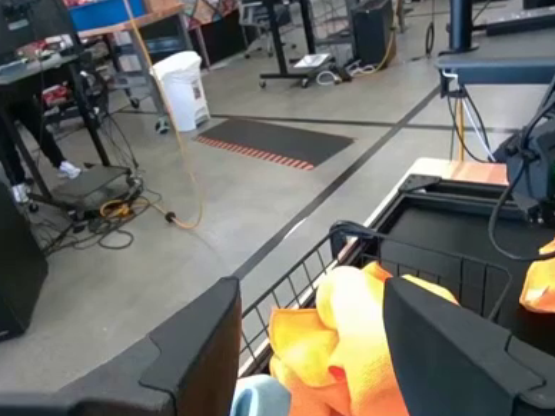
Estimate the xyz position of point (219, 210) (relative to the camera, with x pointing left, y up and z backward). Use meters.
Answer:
(0.364, -0.019, -2.908)

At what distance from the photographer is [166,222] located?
291.7 cm

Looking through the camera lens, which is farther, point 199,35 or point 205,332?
point 199,35

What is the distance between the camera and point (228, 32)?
624.7 centimetres

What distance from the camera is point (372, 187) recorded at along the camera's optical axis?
2.737 meters

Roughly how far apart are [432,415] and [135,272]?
2.562m

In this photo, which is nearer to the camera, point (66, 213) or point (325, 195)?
point (325, 195)

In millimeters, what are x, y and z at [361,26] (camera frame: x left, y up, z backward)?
(-867, 1883, -4843)

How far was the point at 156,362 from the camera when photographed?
6.5cm

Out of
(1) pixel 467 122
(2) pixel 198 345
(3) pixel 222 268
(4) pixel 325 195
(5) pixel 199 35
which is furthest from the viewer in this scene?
(5) pixel 199 35

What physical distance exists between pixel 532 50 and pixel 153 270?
2.016m

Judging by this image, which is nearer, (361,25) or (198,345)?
(198,345)

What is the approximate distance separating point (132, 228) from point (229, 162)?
952 millimetres

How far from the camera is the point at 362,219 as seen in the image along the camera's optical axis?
2.461 m

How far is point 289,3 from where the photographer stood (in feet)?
18.143

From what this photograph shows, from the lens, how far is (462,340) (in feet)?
0.239

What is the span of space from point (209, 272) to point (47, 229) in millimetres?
1412

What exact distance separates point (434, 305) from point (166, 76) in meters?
4.313

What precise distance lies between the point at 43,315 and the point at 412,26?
17.343ft

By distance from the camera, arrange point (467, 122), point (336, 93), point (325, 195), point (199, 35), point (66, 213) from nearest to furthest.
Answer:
point (467, 122)
point (325, 195)
point (66, 213)
point (336, 93)
point (199, 35)

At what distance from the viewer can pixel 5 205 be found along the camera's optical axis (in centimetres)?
238.3

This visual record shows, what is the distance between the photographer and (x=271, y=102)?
15.091 ft

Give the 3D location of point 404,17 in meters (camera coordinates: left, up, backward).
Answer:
(-1.637, 2.462, -6.044)
